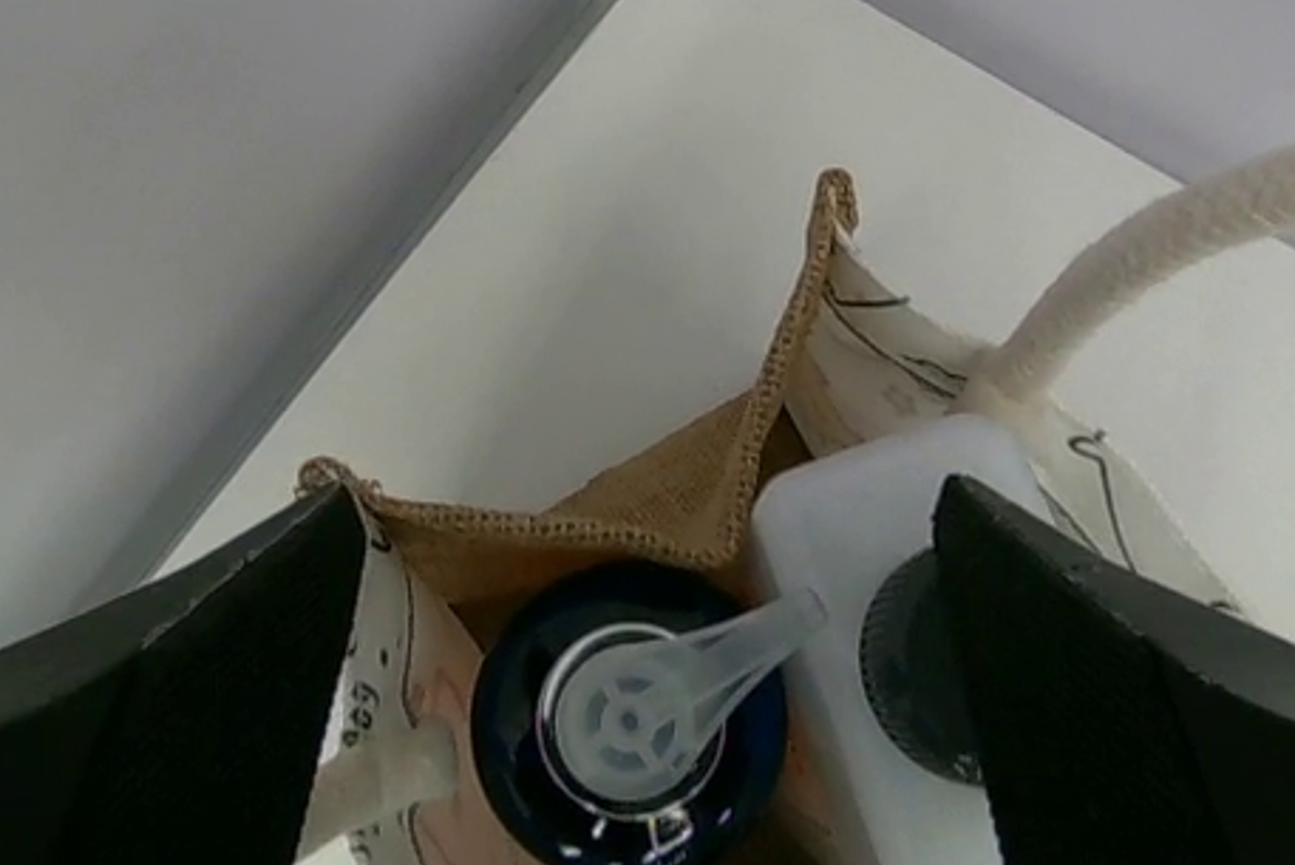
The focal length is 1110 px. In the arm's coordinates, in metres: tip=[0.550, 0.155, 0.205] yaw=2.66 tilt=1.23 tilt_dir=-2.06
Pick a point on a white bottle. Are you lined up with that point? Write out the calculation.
White bottle: at (905, 832)
Where the gripper would land if it went straight down: (643, 547)
Gap right in the picture ~ 0.039 m
Gap up in the picture ~ -0.042 m
Picture right, in the arm's axes = (cos(yaw), sin(yaw)) = (cos(2.66), sin(2.66)) = (-0.886, 0.463)
Picture up, in the arm's axes = (-sin(yaw), cos(yaw)) = (-0.463, -0.886)
Move = gap right * picture right + gap up * picture up = 0.039 * (-0.886, 0.463) + (-0.042) * (-0.463, -0.886) = (-0.015, 0.055) m
Target = tip + move = (0.550, 0.155) + (-0.015, 0.055) = (0.535, 0.210) m
Length of the move = sqrt((-0.015)**2 + 0.055**2) = 0.057 m
Lined up (within 0.02 m)? 0.057 >= 0.02, so no
